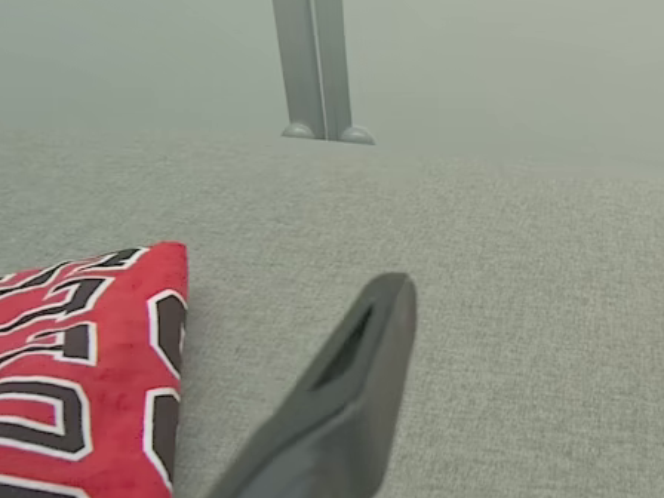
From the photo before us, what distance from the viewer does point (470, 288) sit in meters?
0.340

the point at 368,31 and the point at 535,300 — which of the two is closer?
the point at 535,300

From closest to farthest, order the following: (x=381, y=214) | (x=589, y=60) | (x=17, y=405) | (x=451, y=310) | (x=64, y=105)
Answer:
(x=17, y=405) → (x=451, y=310) → (x=381, y=214) → (x=589, y=60) → (x=64, y=105)

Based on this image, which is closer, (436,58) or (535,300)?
(535,300)

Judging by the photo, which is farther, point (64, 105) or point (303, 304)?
point (64, 105)

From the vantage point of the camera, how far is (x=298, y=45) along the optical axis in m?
0.840

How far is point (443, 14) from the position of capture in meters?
0.768

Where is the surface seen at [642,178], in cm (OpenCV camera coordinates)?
(19.0, -4.4, 42.8)

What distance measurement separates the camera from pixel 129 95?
36.98 inches

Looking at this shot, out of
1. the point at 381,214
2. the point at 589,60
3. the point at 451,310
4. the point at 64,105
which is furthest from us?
the point at 64,105

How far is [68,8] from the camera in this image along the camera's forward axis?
90.4 cm

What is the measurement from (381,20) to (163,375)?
60.2 cm

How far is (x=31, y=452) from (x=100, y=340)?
0.049m

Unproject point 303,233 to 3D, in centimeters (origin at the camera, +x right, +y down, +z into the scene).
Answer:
(-1.4, -0.8, 39.5)

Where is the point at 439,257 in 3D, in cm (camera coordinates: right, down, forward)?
(5.2, 0.4, 36.5)

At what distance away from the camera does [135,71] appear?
920mm

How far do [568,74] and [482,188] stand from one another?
39.4 centimetres

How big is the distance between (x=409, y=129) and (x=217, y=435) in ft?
2.014

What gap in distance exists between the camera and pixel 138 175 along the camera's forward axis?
1.546 feet

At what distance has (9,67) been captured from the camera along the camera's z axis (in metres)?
0.969

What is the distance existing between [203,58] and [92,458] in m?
0.704

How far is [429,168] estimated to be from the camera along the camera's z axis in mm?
459

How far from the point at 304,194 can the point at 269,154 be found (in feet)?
0.231
